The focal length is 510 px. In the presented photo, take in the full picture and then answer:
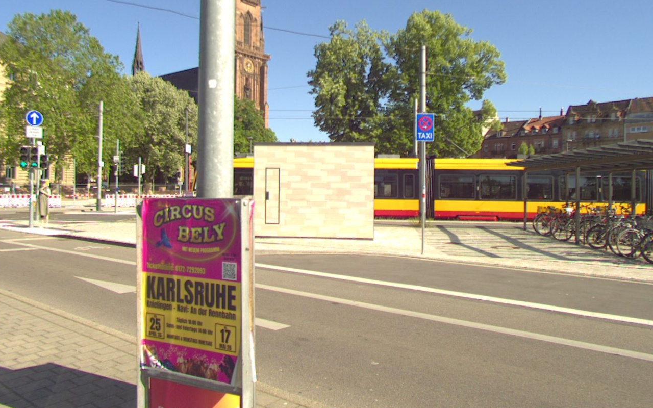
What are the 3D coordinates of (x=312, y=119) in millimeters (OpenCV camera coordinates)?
(-1525, -9145, 56026)

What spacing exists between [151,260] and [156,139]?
54.9 meters

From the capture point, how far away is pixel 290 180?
15.4m

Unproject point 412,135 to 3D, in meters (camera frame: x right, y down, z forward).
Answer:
(9.06, -7.02, 53.47)

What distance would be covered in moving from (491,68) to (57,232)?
4615 cm

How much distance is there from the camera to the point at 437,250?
13.6 m

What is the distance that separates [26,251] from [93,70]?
4921 centimetres

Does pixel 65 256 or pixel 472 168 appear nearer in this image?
pixel 65 256

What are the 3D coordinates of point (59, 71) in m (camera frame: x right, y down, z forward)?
(-28.30, -13.67, 52.06)

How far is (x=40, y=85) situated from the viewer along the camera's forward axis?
5045 centimetres

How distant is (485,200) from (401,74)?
116 feet

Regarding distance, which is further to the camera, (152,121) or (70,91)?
(152,121)

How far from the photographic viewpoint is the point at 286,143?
15.3 m

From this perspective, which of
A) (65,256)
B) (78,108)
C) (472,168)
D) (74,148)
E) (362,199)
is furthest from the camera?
(78,108)

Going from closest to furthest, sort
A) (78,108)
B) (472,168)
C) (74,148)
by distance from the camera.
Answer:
(472,168)
(74,148)
(78,108)

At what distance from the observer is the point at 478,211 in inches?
1040

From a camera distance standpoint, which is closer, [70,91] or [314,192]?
[314,192]

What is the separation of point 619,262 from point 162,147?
59.0 m

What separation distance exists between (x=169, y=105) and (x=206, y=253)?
5568cm

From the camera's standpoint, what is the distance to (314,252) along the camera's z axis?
12335mm

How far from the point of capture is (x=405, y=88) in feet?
171

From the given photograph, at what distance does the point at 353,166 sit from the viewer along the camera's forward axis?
50.1 ft

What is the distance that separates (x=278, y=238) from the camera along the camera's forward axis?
15.5 metres
